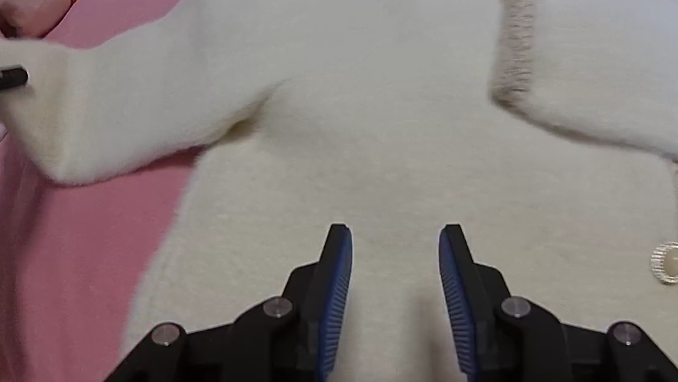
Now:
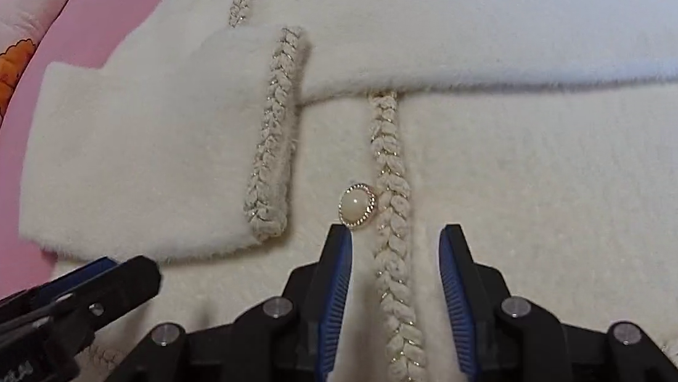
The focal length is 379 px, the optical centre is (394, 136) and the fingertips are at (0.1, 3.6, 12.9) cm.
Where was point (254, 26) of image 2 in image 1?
[539, 30]
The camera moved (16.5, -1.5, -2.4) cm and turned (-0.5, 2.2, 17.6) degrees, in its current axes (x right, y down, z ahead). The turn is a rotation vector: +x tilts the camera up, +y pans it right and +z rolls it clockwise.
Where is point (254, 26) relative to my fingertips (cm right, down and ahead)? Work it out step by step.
Same point in image 1: (539, 30)
Lens distortion: too large to triangulate
Estimated depth ≈ 25.0 cm
Right of the camera ≈ -10.0 cm
Down from the camera ≈ -7.9 cm
From the fingertips = (right, down, depth) − fingertips = (-10.0, -7.9, 25.0) − (0.1, 3.6, 12.9) = (-10.1, -11.5, 12.1) cm
Is that point where the fingertips would close? no
